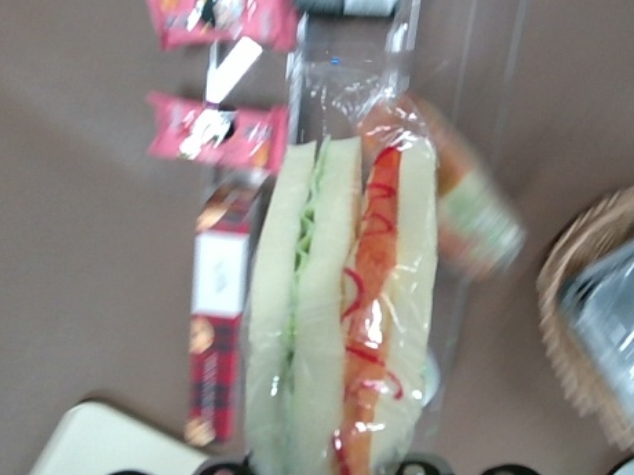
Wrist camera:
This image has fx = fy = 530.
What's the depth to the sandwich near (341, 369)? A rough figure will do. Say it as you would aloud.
five inches
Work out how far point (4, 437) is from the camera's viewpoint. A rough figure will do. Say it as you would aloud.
twenty-seven inches
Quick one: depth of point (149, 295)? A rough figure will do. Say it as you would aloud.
twenty-four inches
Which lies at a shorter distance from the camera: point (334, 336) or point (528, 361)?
point (334, 336)
